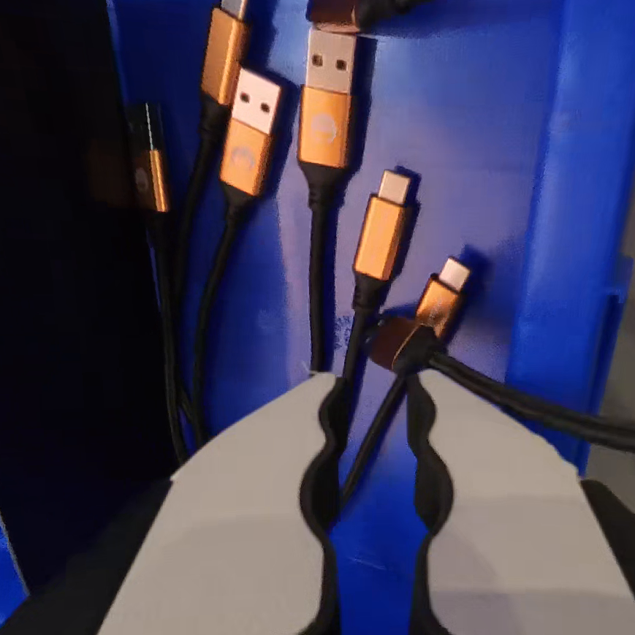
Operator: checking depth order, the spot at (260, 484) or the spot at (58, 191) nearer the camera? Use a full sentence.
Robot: Weighing the spot at (260, 484) against the spot at (58, 191) for camera distance, the nearer is the spot at (260, 484).
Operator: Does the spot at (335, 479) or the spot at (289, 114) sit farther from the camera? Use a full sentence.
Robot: Of the pair the spot at (335, 479) and the spot at (289, 114), the one farther out is the spot at (289, 114).
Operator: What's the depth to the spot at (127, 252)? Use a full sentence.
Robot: The spot at (127, 252) appears at a camera distance of 20.5cm.
